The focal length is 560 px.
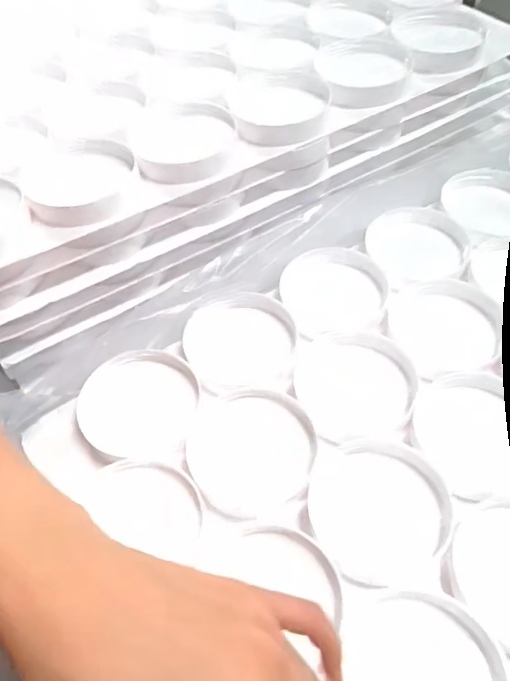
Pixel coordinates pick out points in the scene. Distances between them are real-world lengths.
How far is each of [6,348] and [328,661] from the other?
0.968 ft

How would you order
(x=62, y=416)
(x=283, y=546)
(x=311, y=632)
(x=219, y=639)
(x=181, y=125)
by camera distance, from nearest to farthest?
(x=219, y=639), (x=311, y=632), (x=283, y=546), (x=62, y=416), (x=181, y=125)

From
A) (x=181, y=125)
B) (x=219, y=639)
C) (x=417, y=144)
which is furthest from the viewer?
(x=417, y=144)

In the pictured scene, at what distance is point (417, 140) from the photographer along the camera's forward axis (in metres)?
0.476

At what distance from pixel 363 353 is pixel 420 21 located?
1.045ft

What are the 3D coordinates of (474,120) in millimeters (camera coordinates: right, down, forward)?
(198, -199, 503)

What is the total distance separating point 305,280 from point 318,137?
0.347ft

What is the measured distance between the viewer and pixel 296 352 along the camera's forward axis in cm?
38.5

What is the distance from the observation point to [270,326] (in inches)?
15.57

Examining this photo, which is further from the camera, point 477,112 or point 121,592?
point 477,112

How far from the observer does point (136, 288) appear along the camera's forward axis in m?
0.420

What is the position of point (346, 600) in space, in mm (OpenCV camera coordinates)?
(48, 137, 292)

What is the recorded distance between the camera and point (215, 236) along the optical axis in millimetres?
424

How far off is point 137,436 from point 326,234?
0.693ft

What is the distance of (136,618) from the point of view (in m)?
0.195

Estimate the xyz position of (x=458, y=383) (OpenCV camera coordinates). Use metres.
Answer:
(0.132, 0.028, 0.360)

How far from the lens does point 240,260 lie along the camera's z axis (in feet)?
1.360

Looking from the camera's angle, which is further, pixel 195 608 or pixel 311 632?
pixel 311 632

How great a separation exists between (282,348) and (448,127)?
0.266 meters

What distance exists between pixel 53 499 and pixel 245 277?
227 mm

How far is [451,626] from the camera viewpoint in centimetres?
27.3

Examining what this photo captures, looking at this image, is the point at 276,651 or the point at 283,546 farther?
the point at 283,546

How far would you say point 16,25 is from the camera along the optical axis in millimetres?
554
